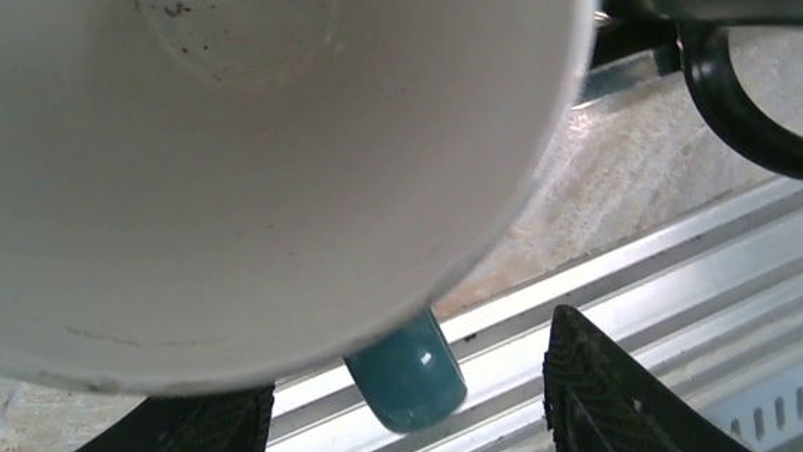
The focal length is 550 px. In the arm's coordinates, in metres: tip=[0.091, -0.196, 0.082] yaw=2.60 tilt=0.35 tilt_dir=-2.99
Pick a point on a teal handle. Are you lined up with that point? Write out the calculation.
Teal handle: pixel (407, 378)
Spot straight below the gripper: (409, 337)
Gap right in the picture ≈ -0.003 m
Gap up in the picture ≈ 0.001 m
Picture right, in the arm's axes = (cos(yaw), sin(yaw)) = (cos(2.60), sin(2.60)) = (-0.857, 0.516)
Picture up, in the arm's axes = (-sin(yaw), cos(yaw)) = (-0.516, -0.857)
Move = gap right * picture right + gap up * picture up = -0.003 * (-0.857, 0.516) + 0.001 * (-0.516, -0.857) = (0.002, -0.002) m
New position = tip + move = (0.091, -0.196) + (0.002, -0.002) = (0.093, -0.198) m
Distance to move = sqrt(0.002^2 + (-0.002)^2) = 0.003 m
Lined up (within 0.02 m)? 0.003 < 0.02, so yes
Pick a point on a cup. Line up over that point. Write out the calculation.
Cup: pixel (236, 76)
Spot straight below the gripper: (409, 337)
Gap right in the picture ≈ -0.026 m
Gap up in the picture ≈ 0.038 m
Picture right, in the arm's axes = (cos(yaw), sin(yaw)) = (cos(2.60), sin(2.60)) = (-0.857, 0.516)
Picture up, in the arm's axes = (-sin(yaw), cos(yaw)) = (-0.516, -0.857)
Move = gap right * picture right + gap up * picture up = -0.026 * (-0.857, 0.516) + 0.038 * (-0.516, -0.857) = (0.003, -0.046) m
New position = tip + move = (0.091, -0.196) + (0.003, -0.046) = (0.094, -0.242) m
Distance to move = sqrt(0.003^2 + (-0.046)^2) = 0.046 m
Lined up to begin with (within 0.02 m)? 0.046 >= 0.02, so no
